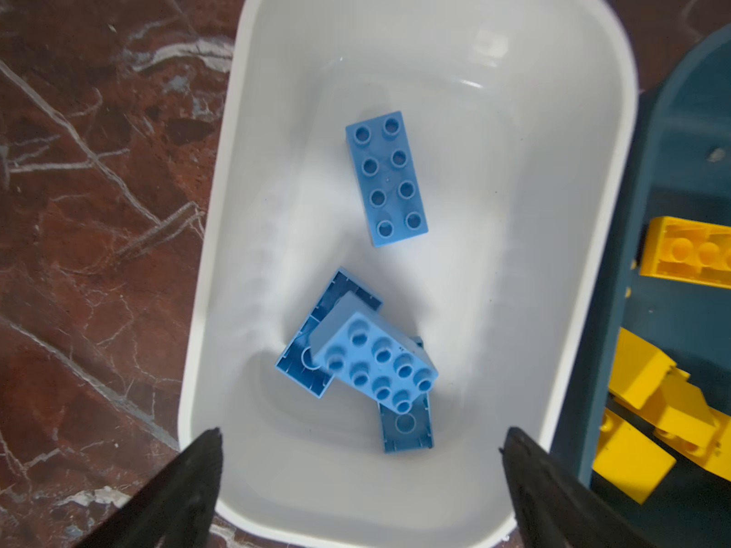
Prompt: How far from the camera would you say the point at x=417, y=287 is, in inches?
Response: 7.6 inches

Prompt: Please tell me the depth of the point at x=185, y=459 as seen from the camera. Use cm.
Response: 7.8 centimetres

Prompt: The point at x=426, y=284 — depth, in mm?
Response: 194 millimetres

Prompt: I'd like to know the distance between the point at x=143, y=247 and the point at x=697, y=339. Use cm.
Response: 36.0 centimetres

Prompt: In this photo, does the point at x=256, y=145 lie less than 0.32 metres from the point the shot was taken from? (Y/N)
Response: Y

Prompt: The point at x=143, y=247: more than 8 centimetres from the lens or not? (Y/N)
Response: Y

